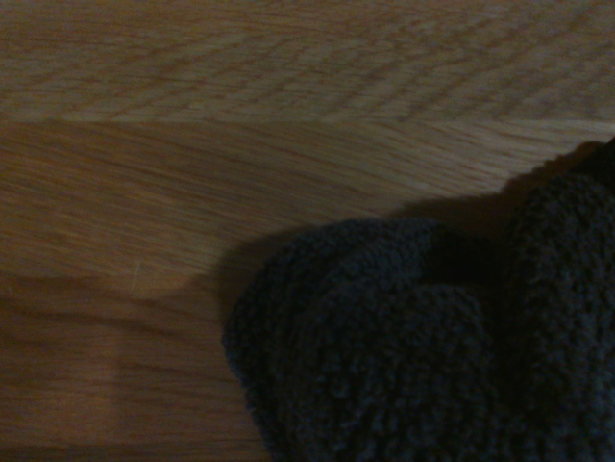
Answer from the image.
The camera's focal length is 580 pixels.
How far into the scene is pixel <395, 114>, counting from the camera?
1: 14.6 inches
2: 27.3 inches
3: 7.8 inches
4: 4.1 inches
3: 7.8 inches

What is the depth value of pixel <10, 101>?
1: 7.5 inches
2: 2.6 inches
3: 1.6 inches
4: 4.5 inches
1: 7.5 inches

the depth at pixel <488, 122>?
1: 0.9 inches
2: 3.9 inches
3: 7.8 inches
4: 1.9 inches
3: 7.8 inches

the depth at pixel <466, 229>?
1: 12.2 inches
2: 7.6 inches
2: 7.6 inches

